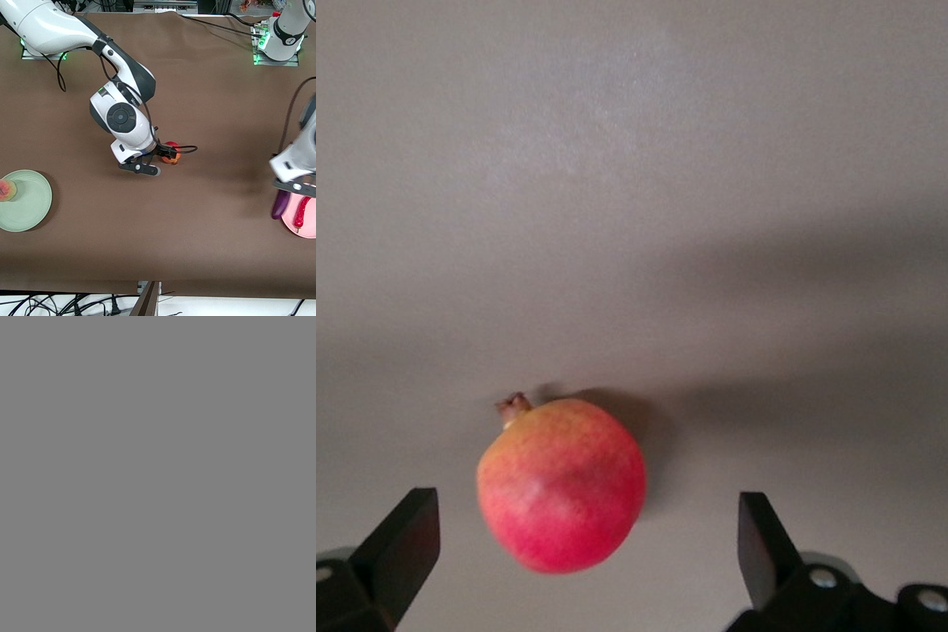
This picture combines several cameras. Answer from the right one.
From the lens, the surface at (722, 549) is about 27.8 centimetres away.
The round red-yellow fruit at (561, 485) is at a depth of 21.1 centimetres.
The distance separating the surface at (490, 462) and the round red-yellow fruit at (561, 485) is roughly 3.8 centimetres.
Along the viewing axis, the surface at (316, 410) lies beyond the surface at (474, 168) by 5.2 centimetres.
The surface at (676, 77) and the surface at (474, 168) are 10.7 centimetres apart.
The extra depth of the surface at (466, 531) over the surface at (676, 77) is 7.9 centimetres.
